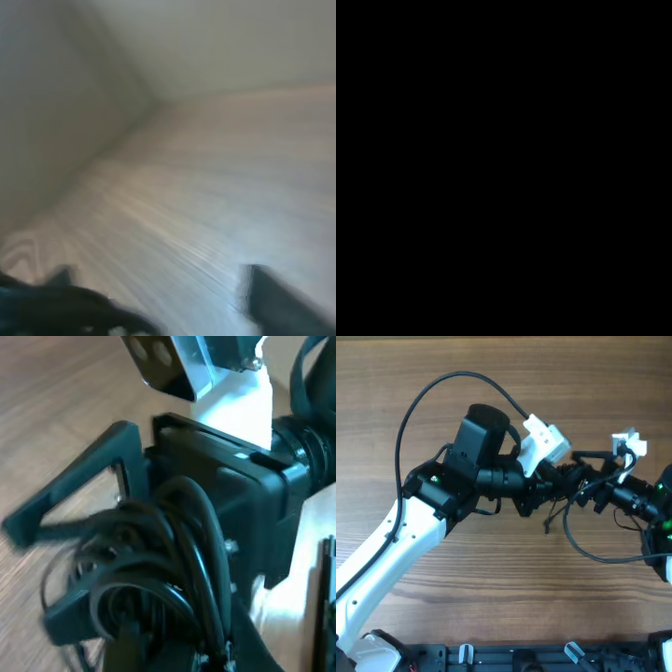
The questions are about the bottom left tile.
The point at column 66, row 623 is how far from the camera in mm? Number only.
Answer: 108
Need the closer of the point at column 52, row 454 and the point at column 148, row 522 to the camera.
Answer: point at column 148, row 522
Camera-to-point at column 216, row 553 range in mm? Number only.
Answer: 84
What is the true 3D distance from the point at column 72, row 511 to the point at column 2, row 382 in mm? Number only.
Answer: 208
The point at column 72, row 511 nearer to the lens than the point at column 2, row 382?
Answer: Yes.
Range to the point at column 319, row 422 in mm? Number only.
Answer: 156
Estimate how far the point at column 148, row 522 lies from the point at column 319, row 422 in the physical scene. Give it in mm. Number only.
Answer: 118
